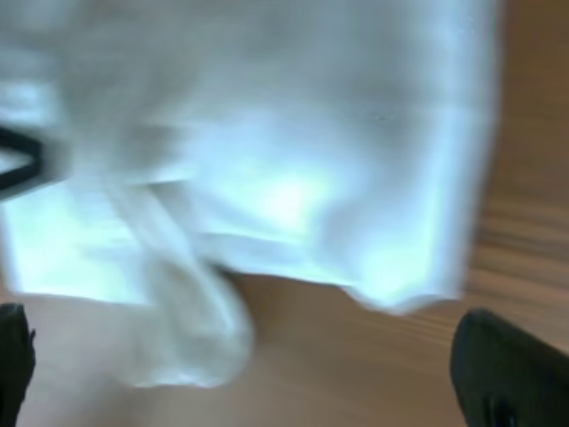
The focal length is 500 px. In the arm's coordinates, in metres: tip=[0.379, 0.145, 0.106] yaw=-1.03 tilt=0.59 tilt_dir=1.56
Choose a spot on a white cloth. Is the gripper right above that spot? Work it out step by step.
White cloth: pixel (232, 20)
Going straight down, the gripper lands at: (389, 205)
Offset right in the image ≈ -0.069 m
Offset up in the image ≈ 0.073 m
Image right, in the arm's axes = (cos(yaw), sin(yaw)) = (cos(-1.03), sin(-1.03)) = (0.515, -0.857)
Image up, in the arm's axes = (-sin(yaw), cos(yaw)) = (0.857, 0.515)
Move = offset right × image right + offset up × image up = -0.069 × (0.515, -0.857) + 0.073 × (0.857, 0.515) = (0.027, 0.097) m
Goal = tip + move = (0.379, 0.145) + (0.027, 0.097) = (0.406, 0.242) m
Length of the move = √(0.027² + 0.097²) = 0.101 m
Lined up (within 0.02 m)? 0.101 ≥ 0.02, so no
